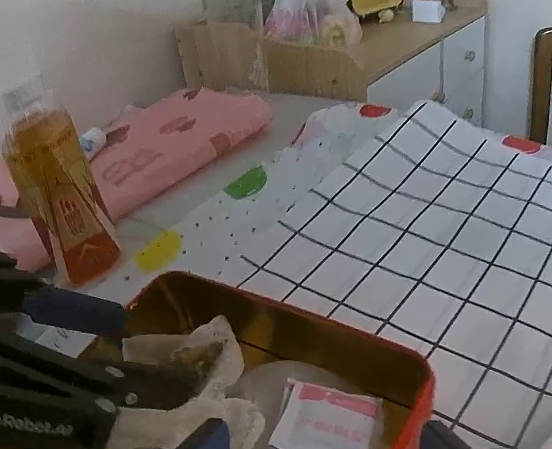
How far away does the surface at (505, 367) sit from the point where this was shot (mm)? 276 mm
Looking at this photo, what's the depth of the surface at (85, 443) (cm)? 12.9 cm
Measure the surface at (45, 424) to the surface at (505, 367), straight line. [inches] 10.3 in
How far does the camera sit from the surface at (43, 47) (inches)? 24.6 in
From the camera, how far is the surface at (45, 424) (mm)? 120 mm
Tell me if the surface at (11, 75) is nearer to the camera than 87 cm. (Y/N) Y
